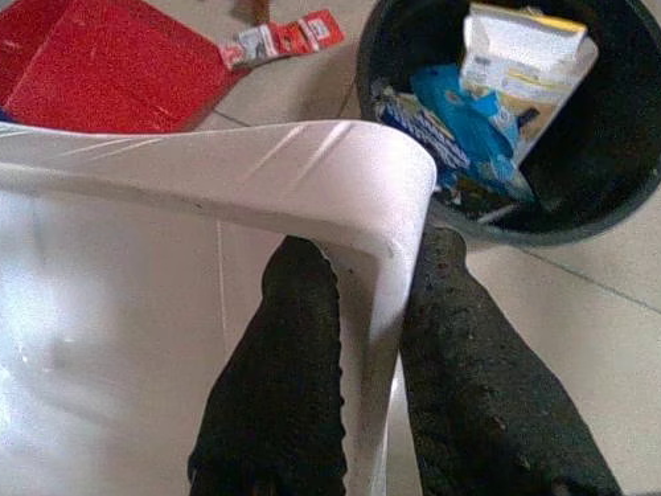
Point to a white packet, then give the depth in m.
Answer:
(520,53), 0.452 m

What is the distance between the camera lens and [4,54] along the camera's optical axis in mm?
549

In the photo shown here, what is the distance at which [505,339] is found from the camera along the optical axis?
0.219ft

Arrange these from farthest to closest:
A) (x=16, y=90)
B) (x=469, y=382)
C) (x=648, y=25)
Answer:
(x=16, y=90)
(x=648, y=25)
(x=469, y=382)

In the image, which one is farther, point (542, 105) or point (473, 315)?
point (542, 105)

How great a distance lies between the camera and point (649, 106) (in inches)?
16.40

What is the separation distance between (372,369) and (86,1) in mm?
637

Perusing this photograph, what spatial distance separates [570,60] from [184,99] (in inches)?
15.10

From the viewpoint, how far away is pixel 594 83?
46.4 cm

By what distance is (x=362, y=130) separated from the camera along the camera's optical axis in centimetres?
10.6

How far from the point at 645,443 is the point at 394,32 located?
0.514m

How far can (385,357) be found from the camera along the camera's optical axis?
0.280 feet

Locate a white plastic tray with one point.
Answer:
(95,289)

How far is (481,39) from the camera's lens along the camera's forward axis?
1.489ft

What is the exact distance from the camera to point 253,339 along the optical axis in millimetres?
69

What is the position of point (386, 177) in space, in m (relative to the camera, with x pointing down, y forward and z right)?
(-0.011, 0.087, 0.009)

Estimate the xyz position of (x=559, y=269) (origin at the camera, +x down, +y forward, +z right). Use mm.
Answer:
(24, 616, 261)

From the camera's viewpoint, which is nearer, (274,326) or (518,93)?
(274,326)

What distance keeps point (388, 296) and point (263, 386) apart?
2.4 centimetres
